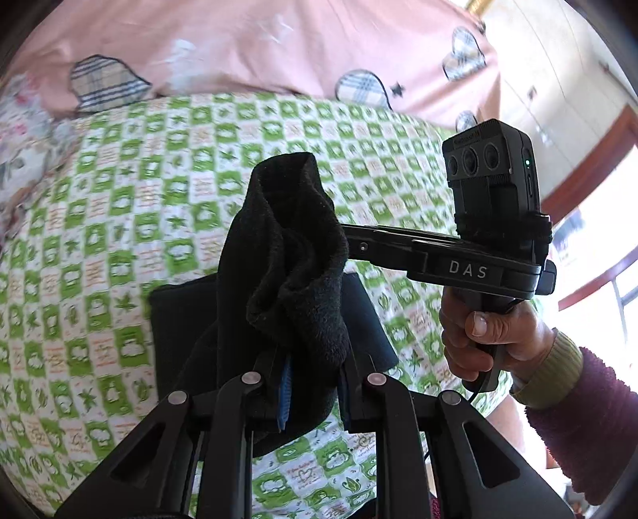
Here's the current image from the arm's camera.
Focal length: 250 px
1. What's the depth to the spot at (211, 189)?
around 30.8 centimeters
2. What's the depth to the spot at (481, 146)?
around 11.5 centimeters
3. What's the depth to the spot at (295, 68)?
around 35.8 centimeters
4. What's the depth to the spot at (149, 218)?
around 25.9 centimeters
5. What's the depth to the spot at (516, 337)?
around 11.8 centimeters
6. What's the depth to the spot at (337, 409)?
around 24.4 centimeters
